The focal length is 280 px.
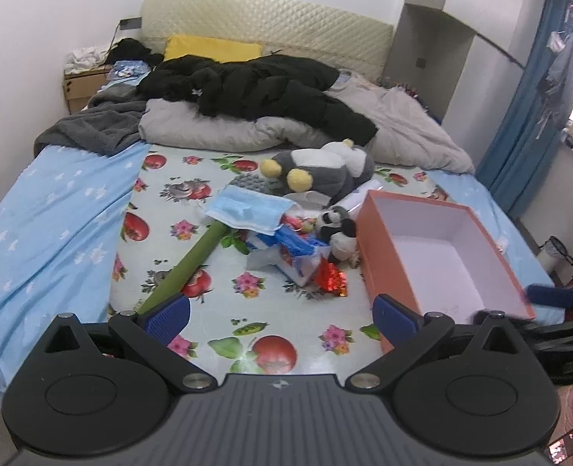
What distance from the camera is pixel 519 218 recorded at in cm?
198.9

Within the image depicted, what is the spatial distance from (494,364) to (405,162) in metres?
1.001

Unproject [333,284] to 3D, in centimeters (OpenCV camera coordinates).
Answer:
(8.4, 9.1, 49.8)

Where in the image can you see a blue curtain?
(530, 116)

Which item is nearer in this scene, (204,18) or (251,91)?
(251,91)

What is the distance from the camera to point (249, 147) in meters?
0.795

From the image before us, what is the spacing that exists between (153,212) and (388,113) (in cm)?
109.5

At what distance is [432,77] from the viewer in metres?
1.869

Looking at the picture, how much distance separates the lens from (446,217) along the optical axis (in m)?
0.633

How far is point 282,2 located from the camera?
1.474 metres

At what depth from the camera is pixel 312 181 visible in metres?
0.601

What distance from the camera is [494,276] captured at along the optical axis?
1.690 feet

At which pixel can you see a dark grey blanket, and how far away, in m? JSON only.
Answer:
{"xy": [93, 127], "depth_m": 0.718}

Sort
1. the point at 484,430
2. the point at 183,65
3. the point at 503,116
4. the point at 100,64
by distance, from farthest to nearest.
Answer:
1. the point at 503,116
2. the point at 100,64
3. the point at 183,65
4. the point at 484,430

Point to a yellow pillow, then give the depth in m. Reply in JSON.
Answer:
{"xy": [210, 48], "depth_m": 1.500}

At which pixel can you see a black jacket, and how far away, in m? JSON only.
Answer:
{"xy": [268, 90], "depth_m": 0.803}

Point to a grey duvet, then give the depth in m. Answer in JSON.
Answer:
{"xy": [397, 120], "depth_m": 1.116}

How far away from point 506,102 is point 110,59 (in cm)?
311.1

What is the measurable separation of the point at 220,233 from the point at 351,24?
195.6 centimetres

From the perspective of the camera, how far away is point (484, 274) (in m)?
0.550

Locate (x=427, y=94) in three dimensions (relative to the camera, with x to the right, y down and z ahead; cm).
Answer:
(118.4, -115.1, 196.7)

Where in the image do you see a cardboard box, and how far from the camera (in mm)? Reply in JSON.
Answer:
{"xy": [83, 86], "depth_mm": 1264}
